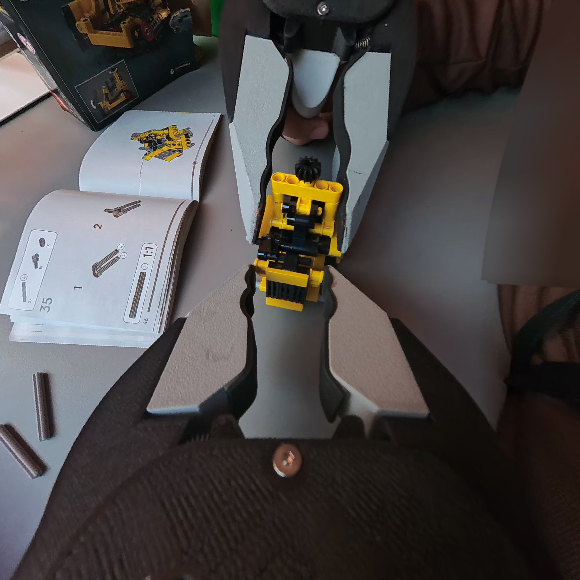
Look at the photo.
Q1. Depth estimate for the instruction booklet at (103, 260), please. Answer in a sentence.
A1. The instruction booklet at (103, 260) has a depth from the camera of 16.3 cm.

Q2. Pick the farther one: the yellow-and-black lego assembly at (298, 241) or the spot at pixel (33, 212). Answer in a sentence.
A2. For the yellow-and-black lego assembly at (298, 241) versus the spot at pixel (33, 212), the deeper object is the spot at pixel (33, 212).

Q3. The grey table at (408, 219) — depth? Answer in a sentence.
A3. The distance from the camera to the grey table at (408, 219) is 20.1 cm.

